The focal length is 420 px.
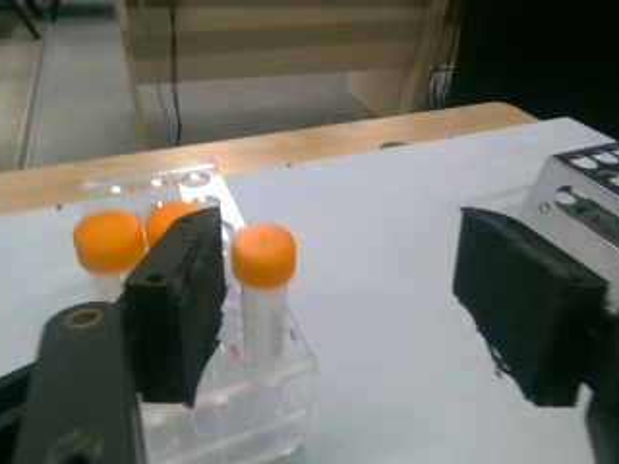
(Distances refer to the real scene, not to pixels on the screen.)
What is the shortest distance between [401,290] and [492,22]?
130.8 cm

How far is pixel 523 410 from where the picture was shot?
0.229 metres

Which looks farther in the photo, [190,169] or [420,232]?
[420,232]

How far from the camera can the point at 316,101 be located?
2257 millimetres

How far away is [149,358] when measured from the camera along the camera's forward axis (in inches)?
2.82

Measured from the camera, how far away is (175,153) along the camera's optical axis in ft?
1.440

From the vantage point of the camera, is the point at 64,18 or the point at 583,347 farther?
the point at 64,18

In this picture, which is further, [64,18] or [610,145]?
[64,18]

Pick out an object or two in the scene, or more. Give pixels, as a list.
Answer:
- clear plastic rack [275,397]

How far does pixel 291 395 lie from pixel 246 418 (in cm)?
2.1

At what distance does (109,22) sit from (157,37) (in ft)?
7.462

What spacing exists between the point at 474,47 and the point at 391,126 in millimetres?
1015

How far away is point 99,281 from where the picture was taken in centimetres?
13.4

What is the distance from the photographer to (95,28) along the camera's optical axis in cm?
296.3

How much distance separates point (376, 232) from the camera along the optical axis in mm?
336

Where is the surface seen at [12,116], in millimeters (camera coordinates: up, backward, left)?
(516, -1831, 1332)

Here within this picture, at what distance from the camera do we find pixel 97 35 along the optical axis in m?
2.838

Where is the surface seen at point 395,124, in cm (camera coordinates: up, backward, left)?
(13.7, -54.0, -11.0)
